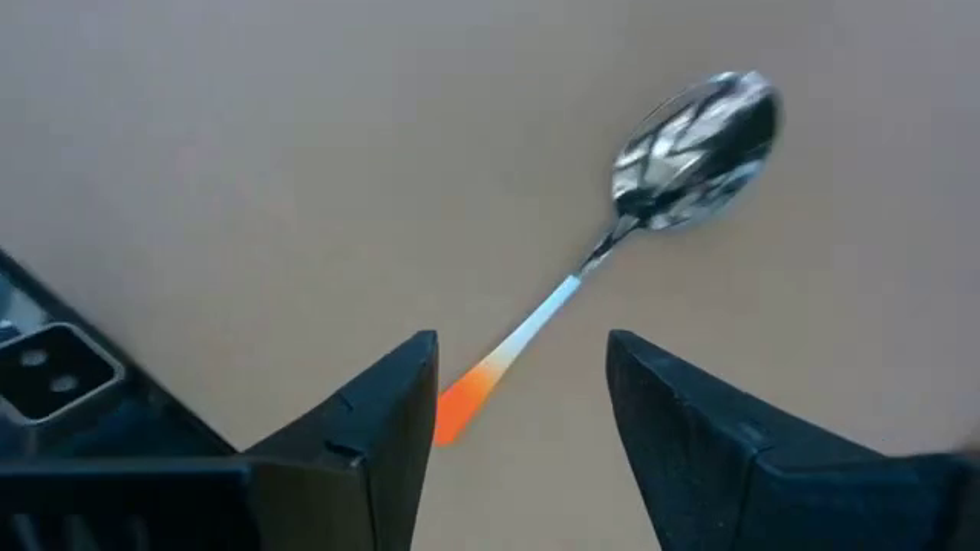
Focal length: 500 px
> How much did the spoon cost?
The photo doesn't show what the spoon cost, so I can't tell.
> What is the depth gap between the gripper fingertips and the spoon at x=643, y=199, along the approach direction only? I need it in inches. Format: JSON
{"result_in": 2.5}
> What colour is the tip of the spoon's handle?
The tip of the spoon's handle is orange.
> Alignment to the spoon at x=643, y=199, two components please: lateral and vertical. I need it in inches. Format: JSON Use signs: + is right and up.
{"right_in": 1.6, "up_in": 0.8}
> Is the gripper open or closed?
It is open.
